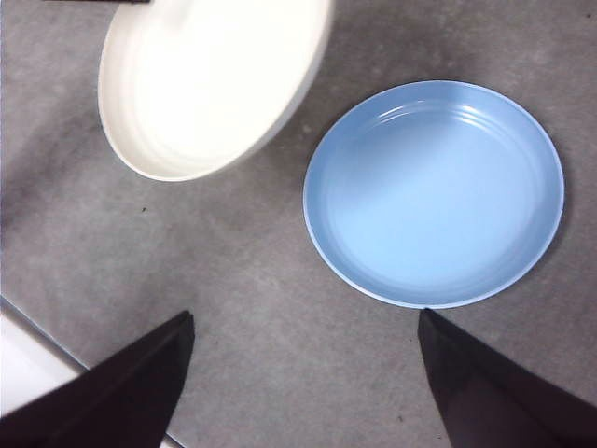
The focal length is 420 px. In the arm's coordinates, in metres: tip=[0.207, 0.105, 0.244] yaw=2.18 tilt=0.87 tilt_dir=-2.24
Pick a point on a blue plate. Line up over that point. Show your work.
Blue plate: pixel (434, 191)
Where the gripper would land: (399, 388)
Gap right in the picture ≈ 0.044 m
Gap up in the picture ≈ 0.152 m
Picture right, in the arm's axes = (cos(yaw), sin(yaw)) = (cos(2.18), sin(2.18)) = (-0.572, 0.820)
Picture up, in the arm's axes = (-sin(yaw), cos(yaw)) = (-0.820, -0.572)
Move = gap right · picture right + gap up · picture up = 0.044 · (-0.572, 0.820) + 0.152 · (-0.820, -0.572) = (-0.150, -0.051) m
Target = tip + move = (0.207, 0.105) + (-0.150, -0.051) = (0.057, 0.054) m
Distance to move = √((-0.150)² + (-0.051)²) = 0.158 m
Lined up before moving (within 0.02 m)? 0.158 ≥ 0.02, so no
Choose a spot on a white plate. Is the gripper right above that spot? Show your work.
White plate: pixel (210, 78)
Where the gripper would land: (399, 388)
Gap right in the picture ≈ -0.108 m
Gap up in the picture ≈ 0.210 m
Picture right, in the arm's axes = (cos(yaw), sin(yaw)) = (cos(2.18), sin(2.18)) = (-0.572, 0.820)
Picture up, in the arm's axes = (-sin(yaw), cos(yaw)) = (-0.820, -0.572)
Move = gap right · picture right + gap up · picture up = -0.108 · (-0.572, 0.820) + 0.210 · (-0.820, -0.572) = (-0.110, -0.209) m
Target = tip + move = (0.207, 0.105) + (-0.110, -0.209) = (0.097, -0.104) m
Distance to move = √((-0.110)² + (-0.209)²) = 0.236 m
Lined up (within 0.02 m)? 0.236 ≥ 0.02, so no
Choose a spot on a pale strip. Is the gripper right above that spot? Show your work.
Pale strip: pixel (28, 374)
Where the gripper would land: (399, 388)
Gap right in the picture ≈ -0.347 m
Gap up in the picture ≈ 0.014 m
Picture right, in the arm's axes = (cos(yaw), sin(yaw)) = (cos(2.18), sin(2.18)) = (-0.572, 0.820)
Picture up, in the arm's axes = (-sin(yaw), cos(yaw)) = (-0.820, -0.572)
Move = gap right · picture right + gap up · picture up = -0.347 · (-0.572, 0.820) + 0.014 · (-0.820, -0.572) = (0.187, -0.293) m
Target = tip + move = (0.207, 0.105) + (0.187, -0.293) = (0.394, -0.188) m
Distance to move = √(0.187² + (-0.293)²) = 0.348 m
Lined up (within 0.02 m)? 0.348 ≥ 0.02, so no
